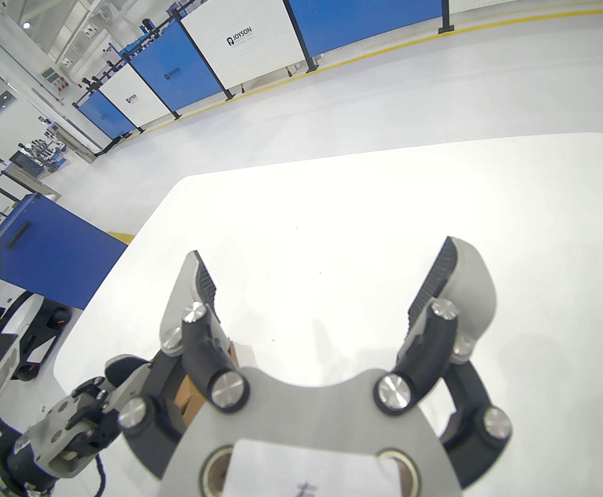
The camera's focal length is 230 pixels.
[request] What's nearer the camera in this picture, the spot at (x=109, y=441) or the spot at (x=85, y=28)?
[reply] spot at (x=109, y=441)
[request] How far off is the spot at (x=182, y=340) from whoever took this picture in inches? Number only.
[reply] 2.9
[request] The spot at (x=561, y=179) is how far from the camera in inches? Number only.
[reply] 11.1
